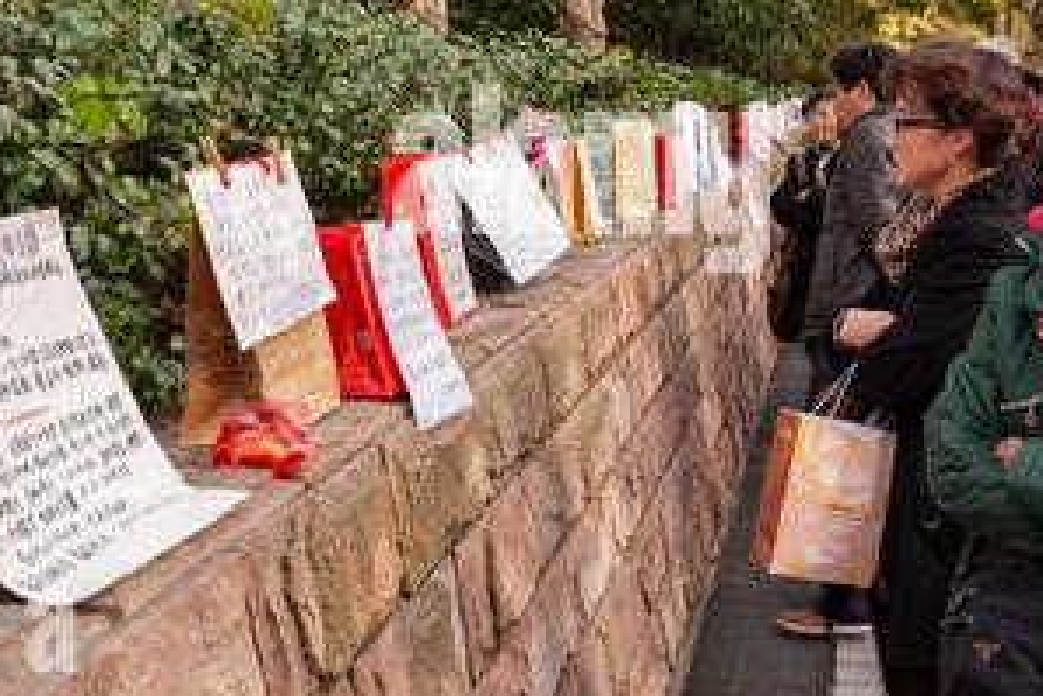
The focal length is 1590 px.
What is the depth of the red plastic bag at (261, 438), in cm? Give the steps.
Opposite edges: (212, 446), (310, 447)
True size: about 16.2 cm
Size in pixels = sqrt((310 - 212)^2 + (447 - 446)^2) = 98 px
Depth = focal length * true size / size in pixels = 1590 * 16.2 / 98 = 262.8 cm
